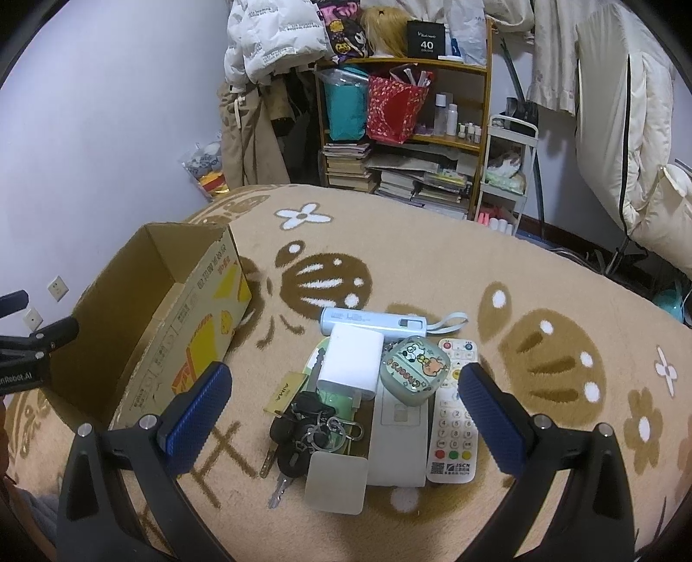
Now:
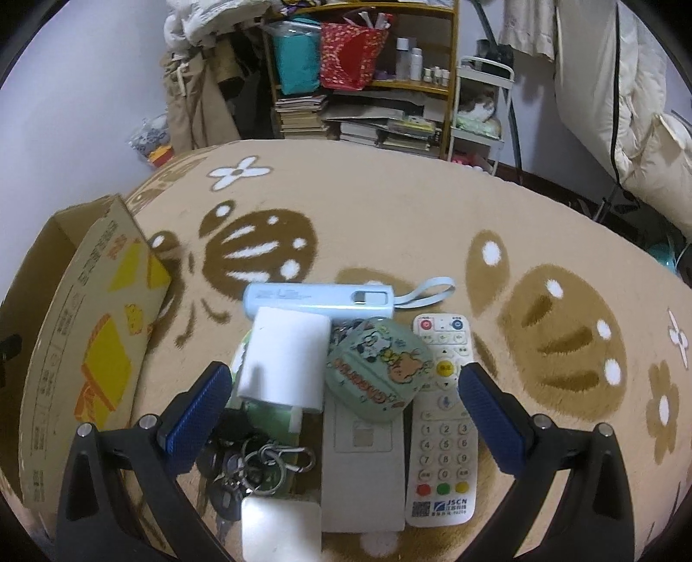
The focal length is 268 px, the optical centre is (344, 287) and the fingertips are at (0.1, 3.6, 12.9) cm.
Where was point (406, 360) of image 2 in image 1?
[433, 362]
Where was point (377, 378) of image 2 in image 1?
[415, 372]
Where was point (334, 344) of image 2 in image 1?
[385, 352]
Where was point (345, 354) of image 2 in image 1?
[394, 356]
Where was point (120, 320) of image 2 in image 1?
[217, 321]
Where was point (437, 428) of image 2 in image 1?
[450, 412]
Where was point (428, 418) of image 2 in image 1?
[445, 405]
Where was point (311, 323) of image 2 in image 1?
[371, 337]
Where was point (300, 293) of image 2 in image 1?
[363, 317]
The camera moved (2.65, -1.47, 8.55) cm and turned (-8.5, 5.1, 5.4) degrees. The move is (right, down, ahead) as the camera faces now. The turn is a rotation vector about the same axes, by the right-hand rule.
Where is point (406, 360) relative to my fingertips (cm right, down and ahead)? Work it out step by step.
In image 1: (433, 362)
Lens distortion: too large to triangulate
Depth ~ 14.1 cm
Right of the camera ~ 3.4 cm
Down from the camera ~ 4.0 cm
From the fingertips = (right, down, depth) - fingertips = (3.4, 4.0, 14.1) - (0.1, 3.6, 12.9) = (3.3, 0.4, 1.2) cm
Between the fingers? maybe
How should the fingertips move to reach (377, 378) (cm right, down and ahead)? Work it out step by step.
In image 1: (415, 372)
Lens distortion: small
With the camera's turn undone = (415, 372) rotated by (8.5, -5.1, -5.4) degrees = (394, 323)
Disparity in y = 323 - 378 = -55 px
Pixels from centre = 323 - 287 = 36 px
Depth = (focal length * move down - pixels from centre * move ahead) / disparity = (268 * (-1.47) - 36 * 8.55) / (-55) = (-393.96 - 307.8) / (-55) = -701.76 / (-55) = 12.8 cm
Right of the camera ~ 1.6 cm
Down from the camera ~ 4.6 cm
From the fingertips = (right, down, depth) - fingertips = (1.6, 4.6, 12.8) - (0.1, 3.6, 12.9) = (1.5, 1.0, -0.1) cm
Between the fingers? yes
